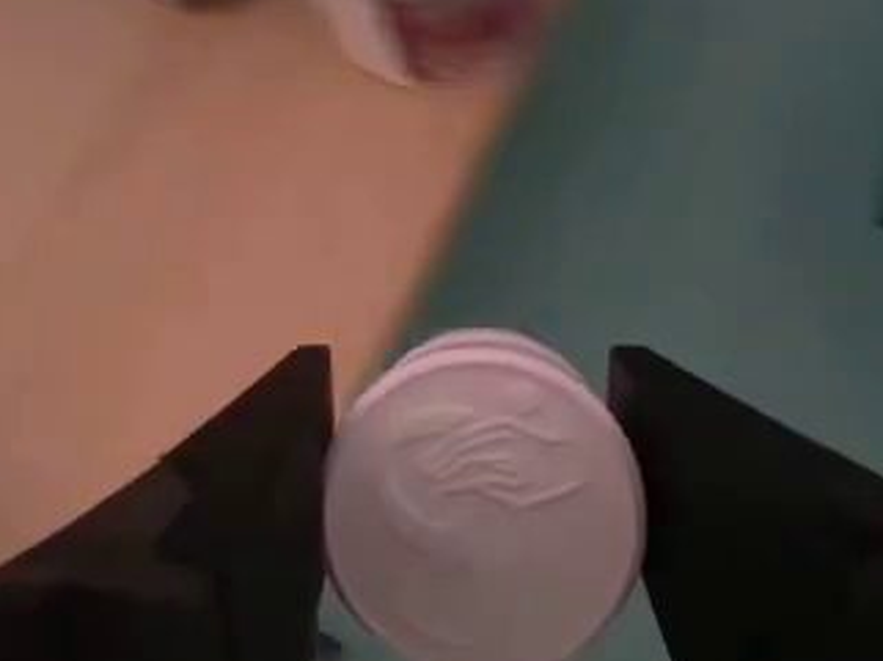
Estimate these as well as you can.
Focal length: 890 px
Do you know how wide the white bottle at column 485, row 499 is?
3.1 cm.

